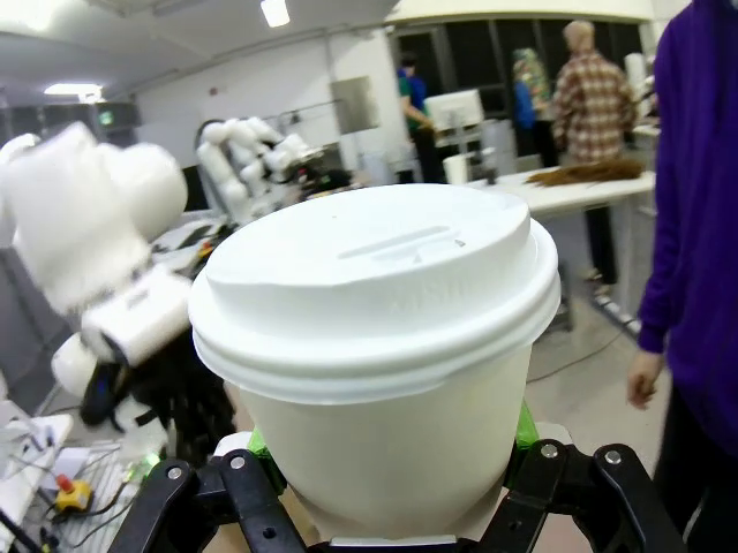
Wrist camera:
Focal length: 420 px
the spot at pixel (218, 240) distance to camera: 243.6 cm
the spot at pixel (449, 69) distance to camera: 570.9 cm
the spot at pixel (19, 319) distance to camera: 267.5 cm
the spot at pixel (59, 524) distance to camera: 68.5 cm
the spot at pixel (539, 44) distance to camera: 561.1 cm
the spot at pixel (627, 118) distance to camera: 200.4 cm
